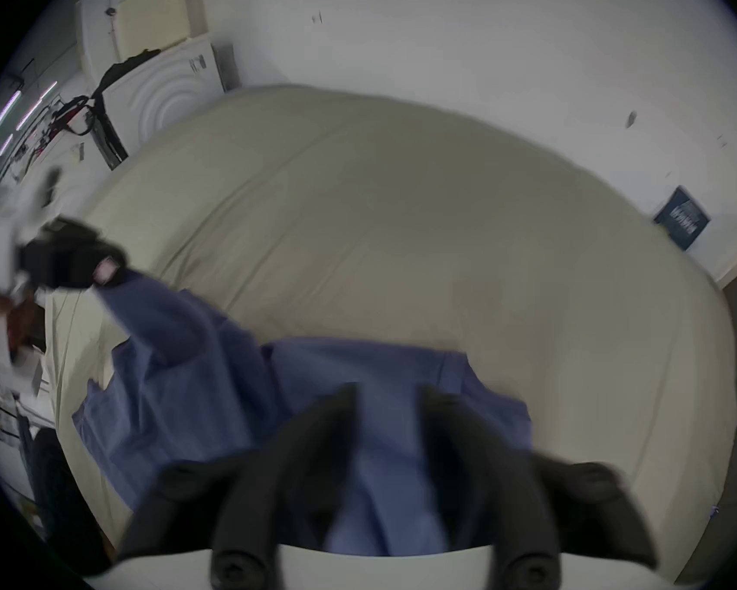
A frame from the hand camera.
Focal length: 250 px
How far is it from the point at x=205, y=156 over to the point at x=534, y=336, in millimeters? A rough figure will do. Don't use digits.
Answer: six hundred sixty-two millimetres
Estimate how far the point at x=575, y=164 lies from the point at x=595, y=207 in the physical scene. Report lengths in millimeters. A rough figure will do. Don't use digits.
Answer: two hundred thirty-eight millimetres
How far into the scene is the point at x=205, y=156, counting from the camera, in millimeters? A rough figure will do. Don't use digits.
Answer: four hundred ten millimetres
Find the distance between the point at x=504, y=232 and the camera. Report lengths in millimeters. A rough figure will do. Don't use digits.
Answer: two hundred seventy millimetres
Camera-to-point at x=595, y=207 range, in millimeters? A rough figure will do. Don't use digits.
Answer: three hundred eight millimetres
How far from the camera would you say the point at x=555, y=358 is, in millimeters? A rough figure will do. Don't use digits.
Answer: one hundred ninety-one millimetres
